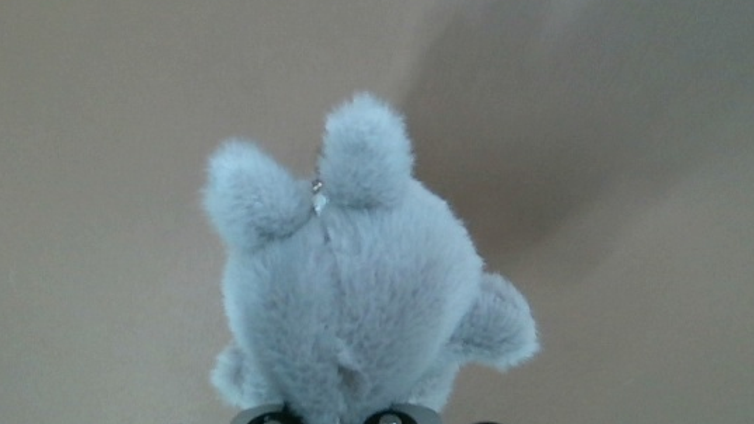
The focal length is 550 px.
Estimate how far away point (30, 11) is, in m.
0.24
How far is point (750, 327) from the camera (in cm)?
21.1
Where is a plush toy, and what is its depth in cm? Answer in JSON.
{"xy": [362, 299], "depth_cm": 11.9}
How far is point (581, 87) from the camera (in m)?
0.20
